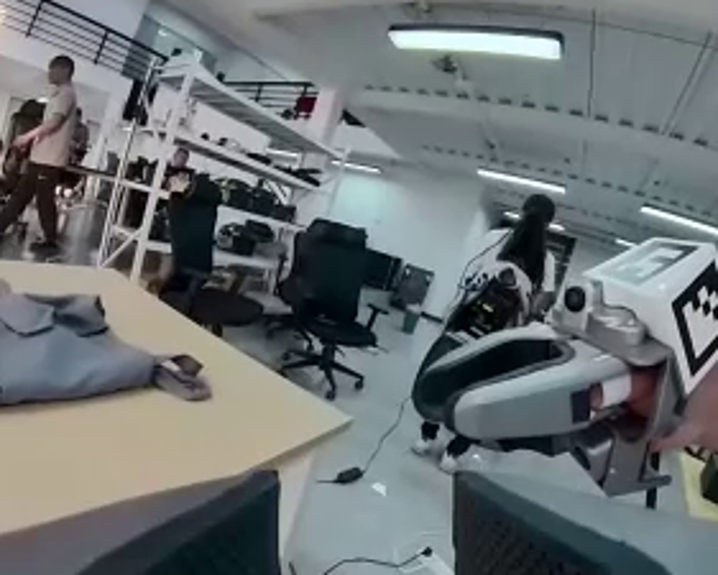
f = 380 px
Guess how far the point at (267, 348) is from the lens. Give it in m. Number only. 3.11
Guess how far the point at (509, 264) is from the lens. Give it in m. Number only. 1.80
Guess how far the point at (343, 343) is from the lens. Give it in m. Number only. 2.57
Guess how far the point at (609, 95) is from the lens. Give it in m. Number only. 2.74
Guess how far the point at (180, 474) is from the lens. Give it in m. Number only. 0.40
